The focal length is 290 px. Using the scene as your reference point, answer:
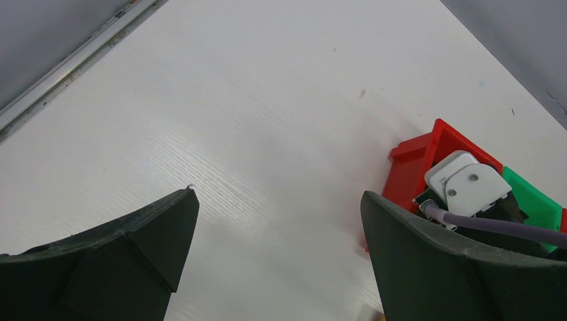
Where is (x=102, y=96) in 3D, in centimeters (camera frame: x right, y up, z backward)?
(-18.9, 6.7, -30.5)

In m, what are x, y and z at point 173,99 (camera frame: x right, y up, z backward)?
(-0.124, 0.068, -0.328)

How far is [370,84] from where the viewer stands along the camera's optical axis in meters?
0.426

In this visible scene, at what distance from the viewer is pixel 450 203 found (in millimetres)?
236

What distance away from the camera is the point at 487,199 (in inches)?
8.98

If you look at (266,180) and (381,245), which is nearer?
(381,245)

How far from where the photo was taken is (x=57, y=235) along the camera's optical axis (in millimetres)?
270

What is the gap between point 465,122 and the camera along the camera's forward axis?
478mm

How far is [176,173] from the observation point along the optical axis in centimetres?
31.4

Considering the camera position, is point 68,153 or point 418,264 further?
point 68,153

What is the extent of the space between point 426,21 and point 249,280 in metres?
0.494

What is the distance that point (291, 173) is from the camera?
35.9 cm

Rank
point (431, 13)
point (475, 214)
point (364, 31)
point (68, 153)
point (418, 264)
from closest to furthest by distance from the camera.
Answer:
point (418, 264), point (475, 214), point (68, 153), point (364, 31), point (431, 13)

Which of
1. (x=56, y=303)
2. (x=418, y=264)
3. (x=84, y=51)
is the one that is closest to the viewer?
(x=56, y=303)

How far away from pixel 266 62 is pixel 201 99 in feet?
0.320

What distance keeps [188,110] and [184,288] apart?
0.191m

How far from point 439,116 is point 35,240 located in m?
0.533

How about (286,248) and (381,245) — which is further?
(286,248)

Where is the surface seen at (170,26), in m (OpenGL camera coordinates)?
(-0.133, 0.157, -0.343)

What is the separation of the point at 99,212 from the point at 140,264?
0.762ft

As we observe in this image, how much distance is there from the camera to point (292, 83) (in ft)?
1.256

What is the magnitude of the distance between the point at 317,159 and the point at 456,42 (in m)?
0.359

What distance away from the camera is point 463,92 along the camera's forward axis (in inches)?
19.29
